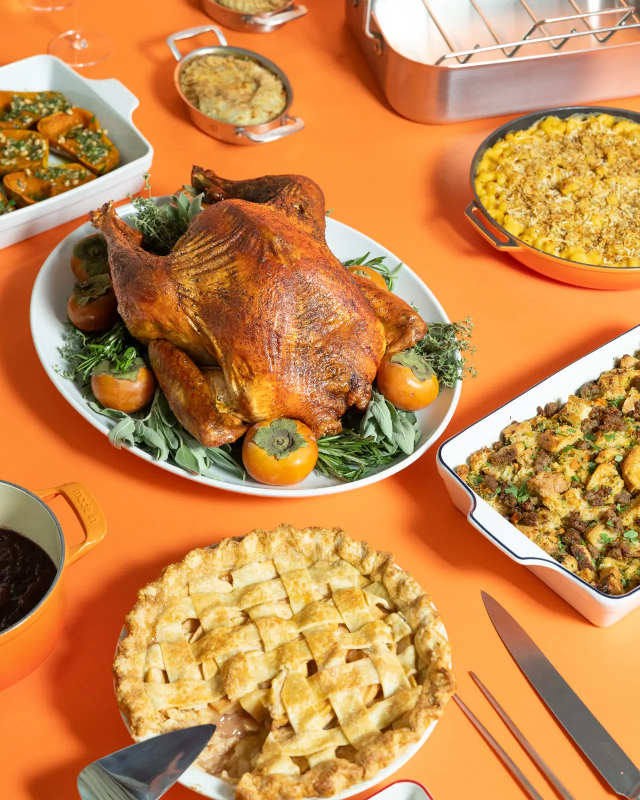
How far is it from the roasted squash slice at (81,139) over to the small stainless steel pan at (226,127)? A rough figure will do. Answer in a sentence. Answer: That's roughly 16 cm.
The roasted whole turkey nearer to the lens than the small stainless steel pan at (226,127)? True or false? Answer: true
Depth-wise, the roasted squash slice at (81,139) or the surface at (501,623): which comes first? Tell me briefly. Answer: The surface at (501,623), I think.
